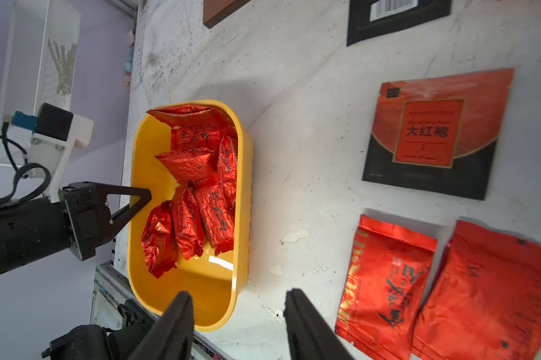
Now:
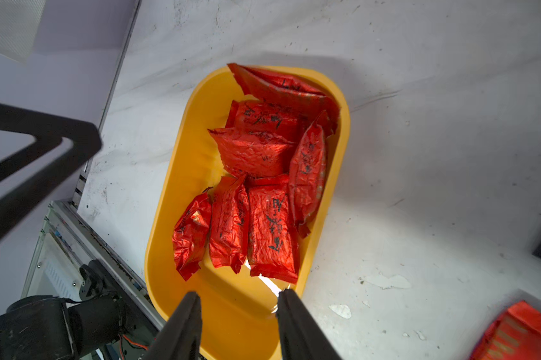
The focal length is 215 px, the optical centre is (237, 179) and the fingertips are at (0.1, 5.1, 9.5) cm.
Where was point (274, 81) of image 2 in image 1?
[180, 111]
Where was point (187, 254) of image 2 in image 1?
[155, 257]
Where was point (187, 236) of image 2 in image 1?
[153, 243]
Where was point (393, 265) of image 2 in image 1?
[296, 222]
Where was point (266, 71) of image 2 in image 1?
[173, 107]
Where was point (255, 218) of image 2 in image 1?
[205, 211]
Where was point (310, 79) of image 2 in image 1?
[202, 103]
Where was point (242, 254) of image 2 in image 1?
[199, 240]
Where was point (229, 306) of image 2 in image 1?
[206, 289]
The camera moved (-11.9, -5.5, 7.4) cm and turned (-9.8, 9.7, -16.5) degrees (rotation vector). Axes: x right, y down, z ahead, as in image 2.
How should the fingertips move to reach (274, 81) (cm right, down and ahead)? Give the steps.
Same point in image 1: (180, 111)
Lens distortion: small
With the camera's turn undone = (180, 111) rotated by (9.8, -9.7, 16.5) degrees = (164, 41)
Parallax in x = 164 − 274 = -110 px
Pixels from centre = 164 − 237 = -73 px
Depth = (focal length × move right − pixels from centre × move ahead) / parallax = (215 × (-11.9) − (-73) × 7.4) / (-110) = (-2558.5 − (-540.2)) / (-110) = -2018.3 / (-110) = 18.3 cm
Right of the camera ≈ 3.1 cm
Down from the camera ≈ -7.8 cm
From the fingertips = (right, down, depth) − fingertips = (3.1, -7.8, 18.3) − (0.1, 5.1, 9.5) = (3.0, -12.9, 8.8) cm
Would closing now pinch that exact spot? no
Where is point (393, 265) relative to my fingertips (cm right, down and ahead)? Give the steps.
Same point in image 1: (296, 222)
Lens distortion: small
With the camera's turn undone = (296, 222) rotated by (9.8, -9.7, 16.5) degrees = (249, 194)
Parallax in x = 249 − 393 = -144 px
Pixels from centre = 249 − 237 = 12 px
Depth = (focal length × move right − pixels from centre × move ahead) / parallax = (215 × (-11.9) − 12 × 7.4) / (-144) = (-2558.5 − 88.8) / (-144) = -2647.3 / (-144) = 18.4 cm
Right of the camera ≈ 13.4 cm
Down from the camera ≈ 6.9 cm
From the fingertips = (right, down, depth) − fingertips = (13.4, 6.9, 18.4) − (0.1, 5.1, 9.5) = (13.3, 1.8, 8.9) cm
Would closing now pinch that exact spot? no
